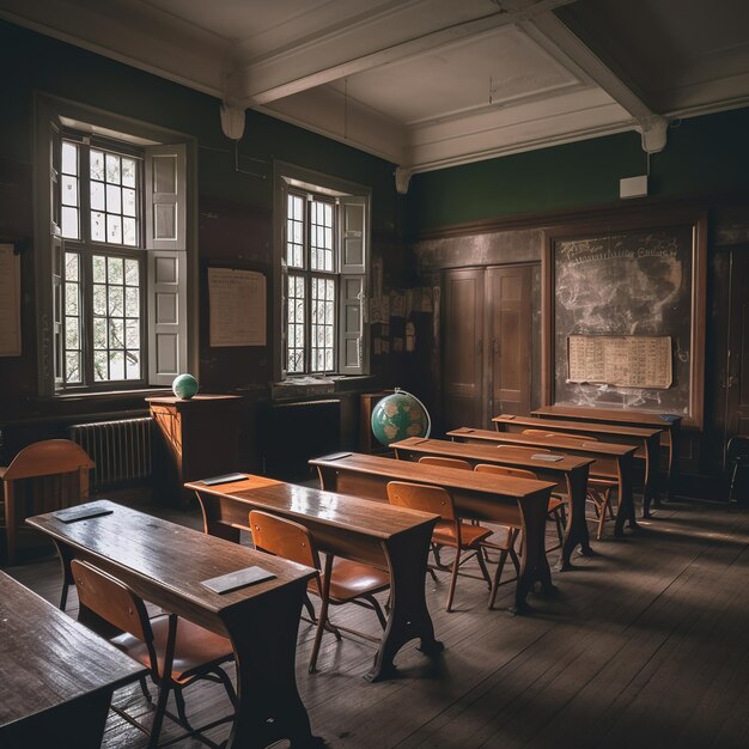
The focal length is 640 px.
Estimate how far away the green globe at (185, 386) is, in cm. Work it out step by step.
Edges: (184, 373), (184, 400)
Physical size ≈ 24.3 cm
Size in the image = 400 - 373 = 27 px
Depth = focal length × physical size / size in the image = 640 × 24.3 / 27 = 576.0 cm
